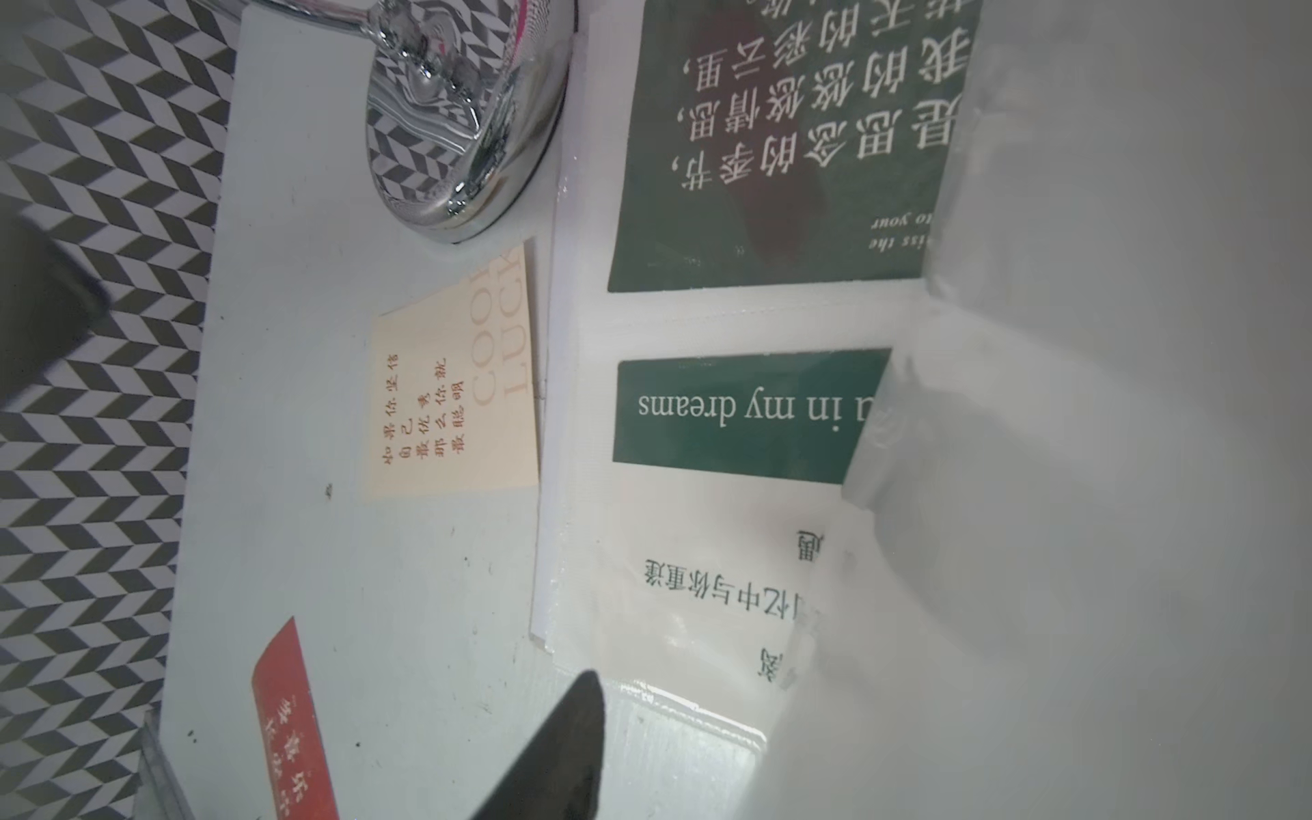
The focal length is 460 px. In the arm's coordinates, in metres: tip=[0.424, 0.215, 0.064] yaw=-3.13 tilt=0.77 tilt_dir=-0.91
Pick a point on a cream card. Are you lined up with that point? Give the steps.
Cream card: pixel (457, 398)
Spot straight below the gripper: (784, 613)
Offset right in the picture: about -0.175 m
Offset up in the picture: about 0.079 m
Picture right, in the arm's axes = (cos(yaw), sin(yaw)) = (cos(-3.13), sin(-3.13)) = (-1.000, -0.012)
Picture up, in the arm's axes = (-sin(yaw), cos(yaw)) = (0.012, -1.000)
Move = offset right * picture right + offset up * picture up = -0.175 * (-1.000, -0.012) + 0.079 * (0.012, -1.000) = (0.176, -0.077) m
New position = tip + move = (0.424, 0.215) + (0.176, -0.077) = (0.600, 0.138) m
Length of the move = sqrt(0.176^2 + (-0.077)^2) = 0.192 m
Lined up (within 0.02 m)? 0.192 >= 0.02, so no
